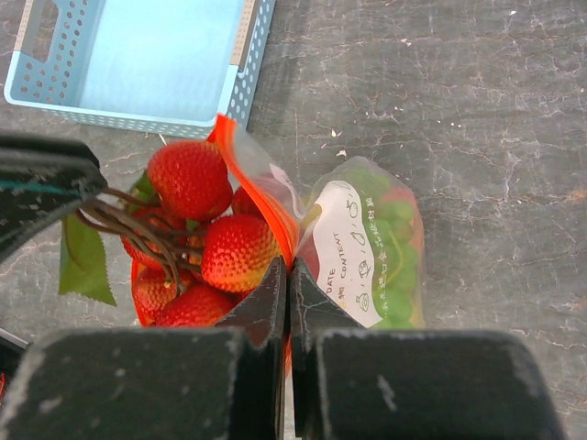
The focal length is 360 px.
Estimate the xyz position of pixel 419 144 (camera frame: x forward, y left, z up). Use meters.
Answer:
(0.378, -0.134, 0.081)

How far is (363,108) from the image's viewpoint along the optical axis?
1.303ft

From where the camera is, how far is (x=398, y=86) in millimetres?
390

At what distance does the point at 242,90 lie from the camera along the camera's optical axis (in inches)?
15.01

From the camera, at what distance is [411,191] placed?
37.3 cm

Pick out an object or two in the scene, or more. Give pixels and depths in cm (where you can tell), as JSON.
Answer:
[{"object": "light blue basket", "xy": [148, 120], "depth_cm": 37.1}, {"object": "zip-top bag", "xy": [368, 247]}, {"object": "red-orange zipper", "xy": [264, 201], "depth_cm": 14.3}, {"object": "green leaf", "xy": [84, 260], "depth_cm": 18.3}]

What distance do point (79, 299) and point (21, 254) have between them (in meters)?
0.12

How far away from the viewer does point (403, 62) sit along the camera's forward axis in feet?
1.29

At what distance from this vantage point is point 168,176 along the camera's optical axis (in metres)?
0.16

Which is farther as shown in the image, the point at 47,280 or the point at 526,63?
the point at 47,280

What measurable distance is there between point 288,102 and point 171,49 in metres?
0.18

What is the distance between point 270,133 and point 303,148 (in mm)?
45

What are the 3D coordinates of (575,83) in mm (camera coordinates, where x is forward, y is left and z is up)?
(348, -277, 135)

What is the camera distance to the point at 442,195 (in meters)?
0.37

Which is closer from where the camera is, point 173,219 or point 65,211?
point 65,211

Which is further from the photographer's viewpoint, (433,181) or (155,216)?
(433,181)

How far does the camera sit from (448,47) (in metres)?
0.38

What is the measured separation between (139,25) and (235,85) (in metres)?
0.24
